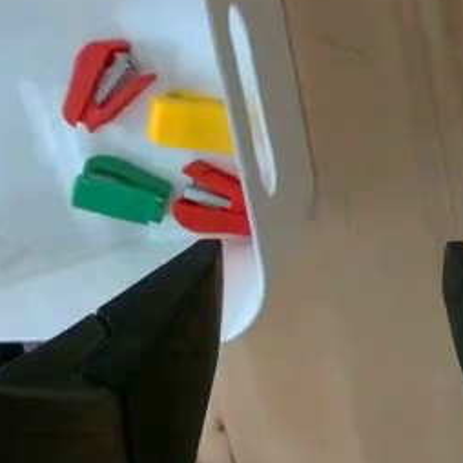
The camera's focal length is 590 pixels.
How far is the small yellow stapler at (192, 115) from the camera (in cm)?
22.3
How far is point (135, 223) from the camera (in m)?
0.268
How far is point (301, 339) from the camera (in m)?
0.262
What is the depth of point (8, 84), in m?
0.274
